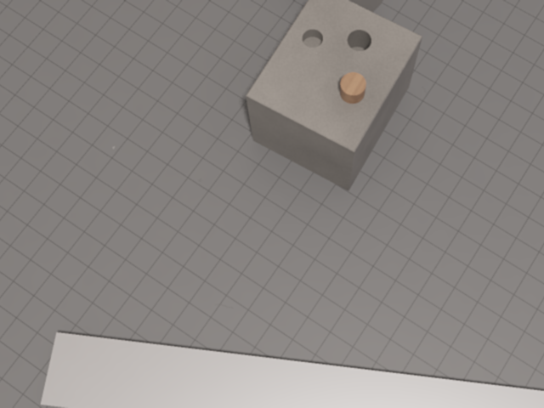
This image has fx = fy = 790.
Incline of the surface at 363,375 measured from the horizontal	0 degrees
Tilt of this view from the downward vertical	19 degrees
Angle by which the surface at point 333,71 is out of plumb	90 degrees
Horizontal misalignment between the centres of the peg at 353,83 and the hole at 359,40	2.6 cm
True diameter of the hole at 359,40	1.1 cm
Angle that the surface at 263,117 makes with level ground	90 degrees
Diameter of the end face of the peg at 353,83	1.1 cm
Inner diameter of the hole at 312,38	1.0 cm
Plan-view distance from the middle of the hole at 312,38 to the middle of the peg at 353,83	3.2 cm
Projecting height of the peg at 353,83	0.8 cm
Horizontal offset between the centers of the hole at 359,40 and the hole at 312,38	2.1 cm
